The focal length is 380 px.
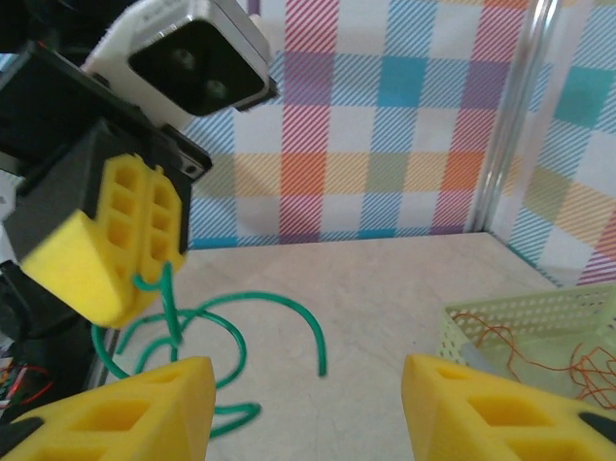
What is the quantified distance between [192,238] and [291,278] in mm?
243

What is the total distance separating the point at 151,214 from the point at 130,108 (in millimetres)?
50

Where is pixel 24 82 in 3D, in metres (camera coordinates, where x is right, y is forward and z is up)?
(-0.099, 0.132, 0.052)

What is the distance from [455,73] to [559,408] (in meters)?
0.759

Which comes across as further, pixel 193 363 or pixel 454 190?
pixel 454 190

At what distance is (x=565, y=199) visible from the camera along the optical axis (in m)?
0.673

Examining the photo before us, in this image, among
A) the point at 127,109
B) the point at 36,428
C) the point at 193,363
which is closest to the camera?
the point at 36,428

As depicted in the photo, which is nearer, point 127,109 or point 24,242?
point 24,242

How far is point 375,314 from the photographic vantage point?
0.567m

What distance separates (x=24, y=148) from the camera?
0.151m

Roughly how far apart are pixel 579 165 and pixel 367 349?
486 millimetres

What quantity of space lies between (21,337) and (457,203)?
803 mm

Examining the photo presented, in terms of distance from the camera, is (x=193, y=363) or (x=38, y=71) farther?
(x=38, y=71)

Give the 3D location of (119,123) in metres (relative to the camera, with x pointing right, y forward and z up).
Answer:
(-0.080, 0.159, 0.045)

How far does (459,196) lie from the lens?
849 mm

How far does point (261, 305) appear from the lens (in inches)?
22.42

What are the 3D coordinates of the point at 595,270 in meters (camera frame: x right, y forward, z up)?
(0.470, 0.625, -0.065)

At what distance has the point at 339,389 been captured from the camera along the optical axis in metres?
0.444

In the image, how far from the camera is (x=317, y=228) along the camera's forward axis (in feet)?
2.644

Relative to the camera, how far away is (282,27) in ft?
2.006

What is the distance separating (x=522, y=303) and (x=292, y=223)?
1.443ft

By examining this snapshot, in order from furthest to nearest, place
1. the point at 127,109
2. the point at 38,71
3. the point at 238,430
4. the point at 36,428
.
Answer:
1. the point at 238,430
2. the point at 127,109
3. the point at 38,71
4. the point at 36,428

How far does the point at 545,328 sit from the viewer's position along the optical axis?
527 millimetres
